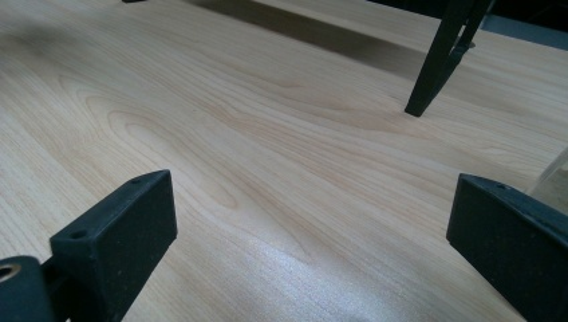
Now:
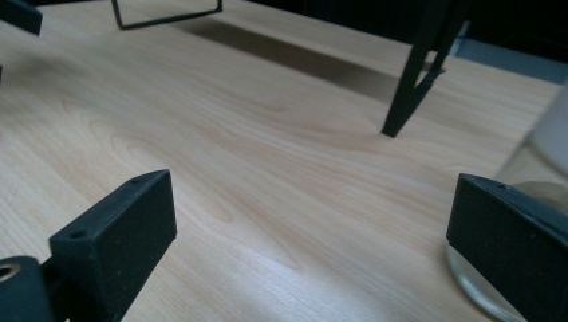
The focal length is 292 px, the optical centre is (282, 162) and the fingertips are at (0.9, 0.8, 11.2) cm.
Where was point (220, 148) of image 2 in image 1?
[226, 126]
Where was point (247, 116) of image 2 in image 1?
[256, 92]
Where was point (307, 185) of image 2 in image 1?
[321, 170]
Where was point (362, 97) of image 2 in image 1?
[383, 73]
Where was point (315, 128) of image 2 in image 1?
[331, 106]
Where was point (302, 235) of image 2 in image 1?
[315, 227]
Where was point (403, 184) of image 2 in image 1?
[430, 170]
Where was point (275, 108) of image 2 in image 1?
[287, 84]
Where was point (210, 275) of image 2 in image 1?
[211, 271]
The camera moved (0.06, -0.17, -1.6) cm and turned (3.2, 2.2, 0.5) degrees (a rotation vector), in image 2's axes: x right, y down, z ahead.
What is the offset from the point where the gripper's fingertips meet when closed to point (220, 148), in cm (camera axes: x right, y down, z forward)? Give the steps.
Same point in image 1: (226, 126)
Lens distortion: small
Without the rotation = (226, 126) rotated by (-3.2, -2.2, -0.5) degrees = (214, 143)
Disparity in x = 214 - 220 = -6 px, too small to triangulate
Depth by eye ≈ 16.7 cm
Right of the camera = (x - centre x) · depth / focal length = (220 - 282) · 16.7 / 292 = -3.5 cm
Down from the camera = (y - centre y) · depth / focal length = (148 - 162) · 16.7 / 292 = -0.8 cm
From the fingertips = (right, down, depth) - fingertips = (-3.5, -0.8, 16.7) - (0.9, 0.8, 11.2) = (-4.4, -1.6, 5.5) cm
Would closing now pinch that exact spot? no
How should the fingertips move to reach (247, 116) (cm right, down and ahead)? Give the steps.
Same point in image 1: (256, 92)
Lens distortion: small
Without the rotation = (256, 92) rotated by (-3.2, -2.2, -0.5) degrees = (244, 109)
Disparity in y = 109 - 116 = -7 px, too small to triangulate
Depth by eye ≈ 19.6 cm
Right of the camera = (x - centre x) · depth / focal length = (247 - 282) · 19.6 / 292 = -2.3 cm
Down from the camera = (y - centre y) · depth / focal length = (116 - 162) · 19.6 / 292 = -3.1 cm
From the fingertips = (right, down, depth) - fingertips = (-2.3, -3.1, 19.6) - (0.9, 0.8, 11.2) = (-3.2, -3.9, 8.4) cm
Would closing now pinch that exact spot? no
